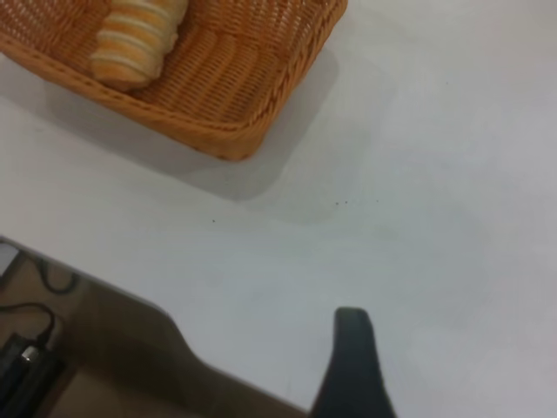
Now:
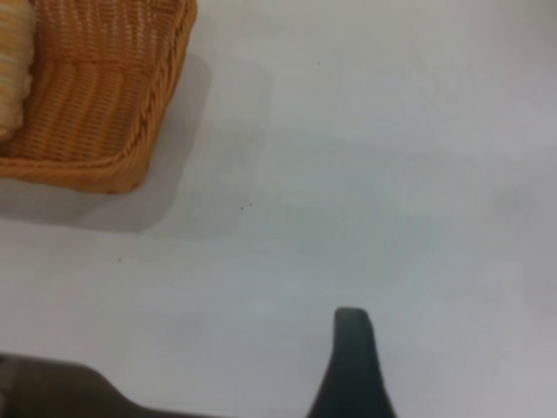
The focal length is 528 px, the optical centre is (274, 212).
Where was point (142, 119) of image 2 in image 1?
[272, 95]
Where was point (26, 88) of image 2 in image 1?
[171, 44]
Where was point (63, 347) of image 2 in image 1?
[145, 286]
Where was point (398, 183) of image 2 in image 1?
[501, 219]
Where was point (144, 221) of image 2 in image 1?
[244, 192]
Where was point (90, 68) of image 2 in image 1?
[230, 40]
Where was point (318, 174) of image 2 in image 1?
[421, 190]
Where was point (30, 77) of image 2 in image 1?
[176, 36]
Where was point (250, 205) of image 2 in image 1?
[346, 203]
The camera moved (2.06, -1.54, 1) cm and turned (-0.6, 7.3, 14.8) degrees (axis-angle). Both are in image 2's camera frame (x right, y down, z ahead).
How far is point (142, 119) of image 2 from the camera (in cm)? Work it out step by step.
In image 1: (272, 95)
Lens distortion: small
Corrected for the turn = (272, 95) rotated by (0.6, -7.3, -14.8) degrees = (174, 101)
Parallax in x = 174 − 142 = 32 px
Pixels from centre = 174 − 274 = -100 px
Depth = (focal length × move right − pixels from centre × move ahead) / parallax = (528 × 2.06 − (-100) × 1) / 32 = (1087.68 − (-100)) / 32 = 1187.68 / 32 = 37.1 cm
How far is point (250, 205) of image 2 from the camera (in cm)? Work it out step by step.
In image 1: (346, 203)
Lens distortion: small
Corrected for the turn = (346, 203) rotated by (0.6, -7.3, -14.8) degrees = (274, 188)
Parallax in x = 274 − 250 = 24 px
Pixels from centre = 274 − 274 = 0 px
Depth = (focal length × move right − pixels from centre × move ahead) / parallax = (528 × 2.06 − 0 × 1) / 24 = (1087.68 − 0) / 24 = 1087.68 / 24 = 45.3 cm
